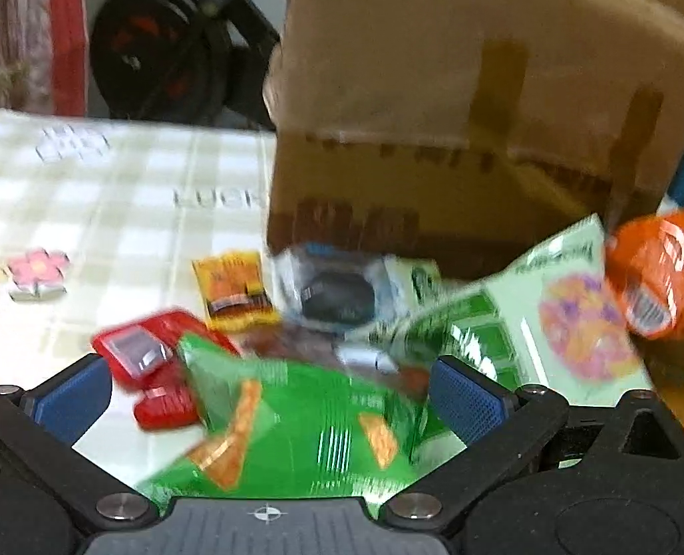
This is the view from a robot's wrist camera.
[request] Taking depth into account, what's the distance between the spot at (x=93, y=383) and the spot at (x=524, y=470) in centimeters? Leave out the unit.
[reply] 10.3
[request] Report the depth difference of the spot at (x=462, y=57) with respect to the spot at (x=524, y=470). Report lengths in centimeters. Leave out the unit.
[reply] 17.1
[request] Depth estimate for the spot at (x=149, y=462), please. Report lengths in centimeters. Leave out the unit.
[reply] 22.0
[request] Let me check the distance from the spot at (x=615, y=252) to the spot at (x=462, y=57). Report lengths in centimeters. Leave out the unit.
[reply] 14.7
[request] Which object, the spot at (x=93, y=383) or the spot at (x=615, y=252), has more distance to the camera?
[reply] spot at (x=615, y=252)
